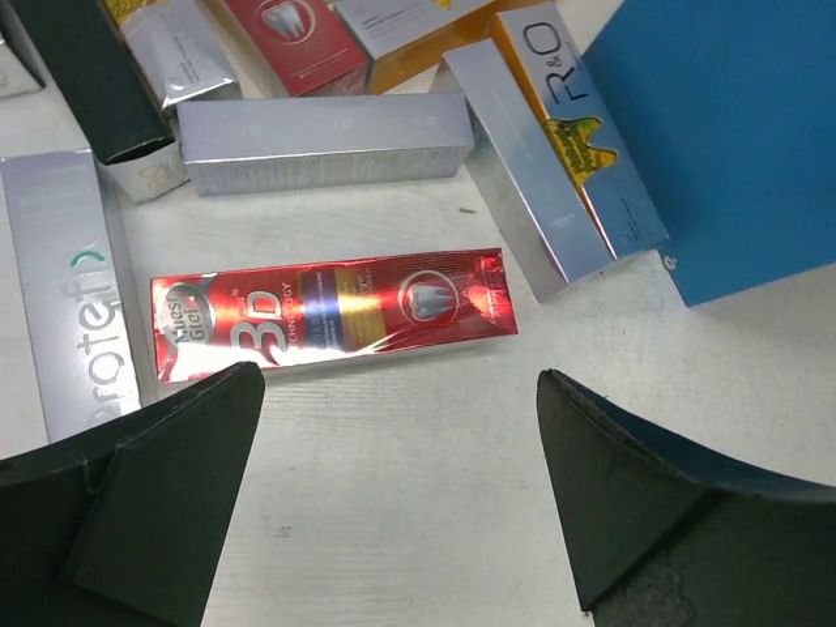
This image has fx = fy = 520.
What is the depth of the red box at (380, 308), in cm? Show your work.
Physical span ≈ 19.2 cm
Endpoints: (153, 331), (509, 295)
Span in pixels = √((509 − 153)² + (331 − 295)²) = 358 px
Depth = focal length × physical span ÷ span in pixels = 520 × 19.2 ÷ 358 = 27.9 cm
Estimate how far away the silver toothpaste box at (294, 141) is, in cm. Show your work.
Physical span ≈ 16.7 cm
Endpoints: (183, 149), (472, 130)
Span in pixels = √((472 − 183)² + (149 − 130)²) = 290 px
Depth = focal length × physical span ÷ span in pixels = 520 × 16.7 ÷ 290 = 29.9 cm
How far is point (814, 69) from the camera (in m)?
0.242
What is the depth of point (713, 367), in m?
0.367
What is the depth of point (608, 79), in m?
0.354
